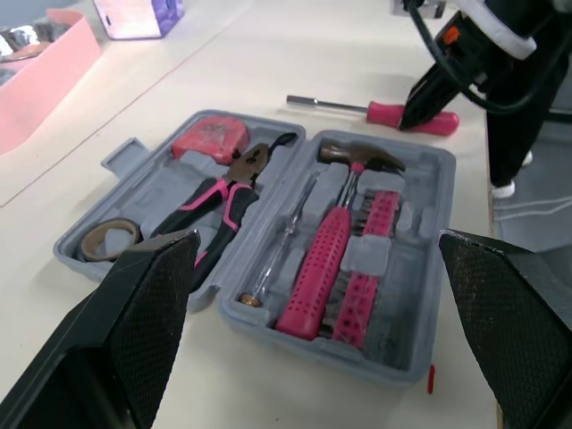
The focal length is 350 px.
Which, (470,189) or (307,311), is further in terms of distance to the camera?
(470,189)

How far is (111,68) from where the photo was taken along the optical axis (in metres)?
0.499

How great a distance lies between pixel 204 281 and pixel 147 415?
0.518 feet

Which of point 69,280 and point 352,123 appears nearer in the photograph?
point 69,280

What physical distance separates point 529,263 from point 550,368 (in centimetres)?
2.0

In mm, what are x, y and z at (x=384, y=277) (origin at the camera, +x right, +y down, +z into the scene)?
(62, 42, 219)

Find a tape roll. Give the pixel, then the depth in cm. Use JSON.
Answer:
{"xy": [106, 239], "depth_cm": 25.3}

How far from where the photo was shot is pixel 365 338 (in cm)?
19.0

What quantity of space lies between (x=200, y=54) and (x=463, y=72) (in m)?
0.371

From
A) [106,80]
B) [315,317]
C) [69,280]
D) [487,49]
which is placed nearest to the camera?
[315,317]

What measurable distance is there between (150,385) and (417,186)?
0.250 meters

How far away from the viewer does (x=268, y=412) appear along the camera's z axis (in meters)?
0.174

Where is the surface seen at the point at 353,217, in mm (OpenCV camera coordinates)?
(49, 5, 256)

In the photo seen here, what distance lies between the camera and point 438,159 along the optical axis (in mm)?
292

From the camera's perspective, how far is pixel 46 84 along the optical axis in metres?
0.412

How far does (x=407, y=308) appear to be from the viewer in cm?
20.5

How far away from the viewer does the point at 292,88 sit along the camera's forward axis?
0.419 metres

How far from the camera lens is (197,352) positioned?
19.8cm
